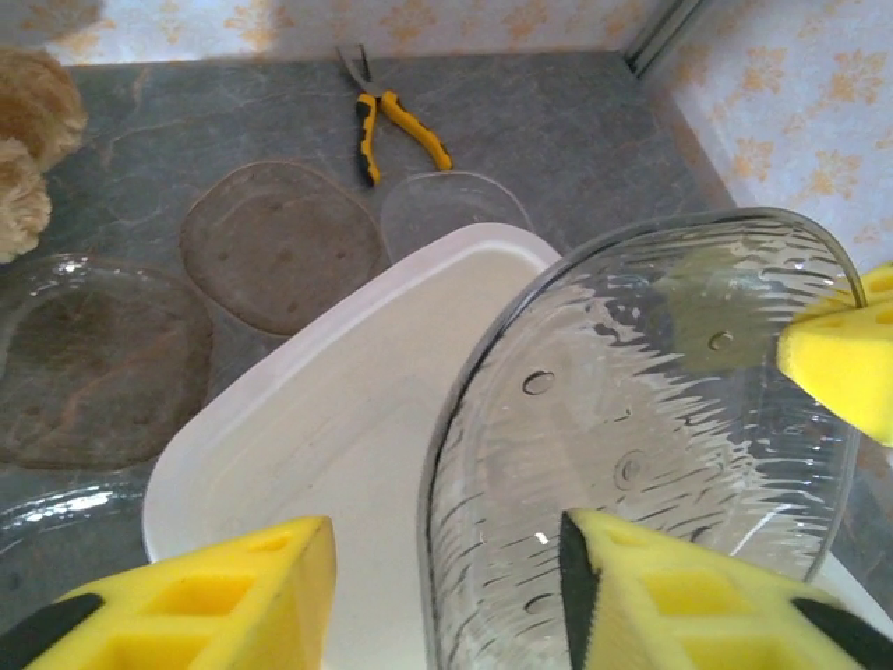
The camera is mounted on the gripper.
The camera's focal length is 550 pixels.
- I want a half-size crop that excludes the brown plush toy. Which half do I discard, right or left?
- left
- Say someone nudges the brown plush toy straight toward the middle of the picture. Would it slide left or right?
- right
